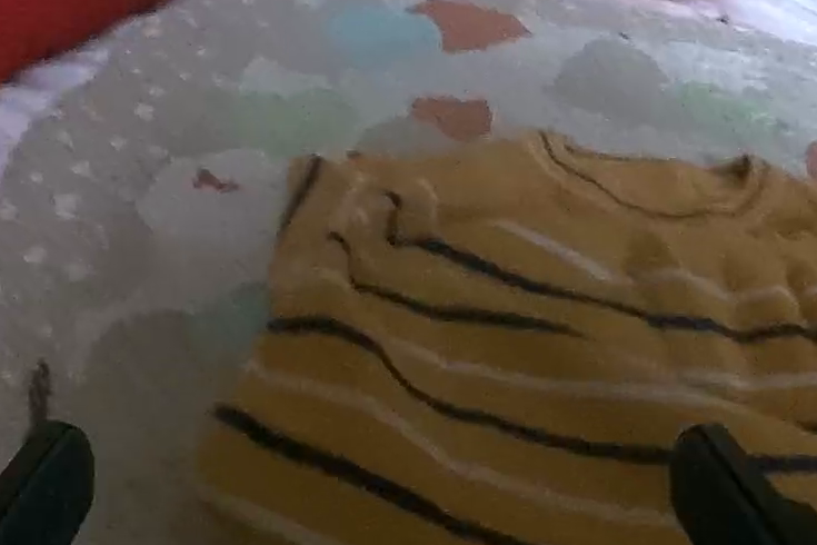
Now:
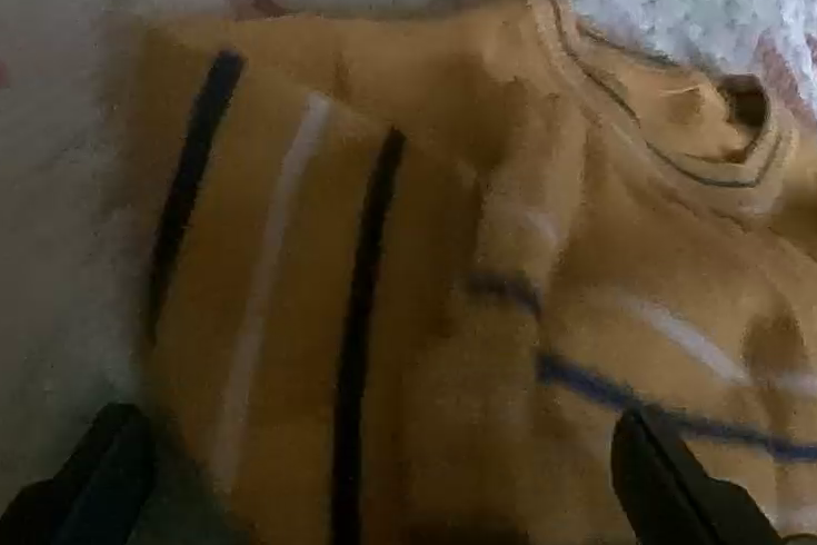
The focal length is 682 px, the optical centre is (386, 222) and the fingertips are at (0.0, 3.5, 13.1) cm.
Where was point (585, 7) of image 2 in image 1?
[599, 143]
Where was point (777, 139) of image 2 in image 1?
[760, 186]
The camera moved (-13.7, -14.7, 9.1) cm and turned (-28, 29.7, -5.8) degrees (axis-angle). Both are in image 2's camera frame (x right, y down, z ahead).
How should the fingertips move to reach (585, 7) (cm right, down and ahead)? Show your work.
Match in image 1: (599, 143)
Lens distortion: significant, but it mostly cancels in the depth
With the camera's turn undone = (599, 143) rotated by (28, -29.7, 5.8) degrees = (263, -239)
Disparity in x = 263 - 585 = -322 px
Pixels from centre = 263 - 386 = -123 px
Depth = (focal length * move right - pixels from centre * move ahead) / disparity = (682 * (-13.7) - (-123) * 9.1) / (-322) = (-9343.4 - (-1119.3)) / (-322) = -8224.1 / (-322) = 25.5 cm
Right of the camera ≈ 7.9 cm
Down from the camera ≈ -8.6 cm
From the fingertips = (right, down, depth) - fingertips = (7.9, -8.6, 25.5) - (0.0, 3.5, 13.1) = (7.9, -12.1, 12.4) cm
Between the fingers? no
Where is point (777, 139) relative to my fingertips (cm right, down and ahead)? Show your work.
Match in image 1: (760, 186)
Lens distortion: significant, but it mostly cancels in the depth
With the camera's turn undone = (760, 186) rotated by (28, -29.7, 5.8) degrees = (410, -140)
Disparity in x = 410 - 777 = -367 px
Pixels from centre = 410 - 386 = 24 px
Depth = (focal length * move right - pixels from centre * move ahead) / disparity = (682 * (-13.7) - 24 * 9.1) / (-367) = (-9343.4 - 218.4) / (-367) = -9561.8 / (-367) = 26.1 cm
Right of the camera ≈ 17.1 cm
Down from the camera ≈ -3.6 cm
From the fingertips = (right, down, depth) - fingertips = (17.1, -3.6, 26.1) - (0.0, 3.5, 13.1) = (17.1, -7.1, 13.0) cm
Between the fingers? no
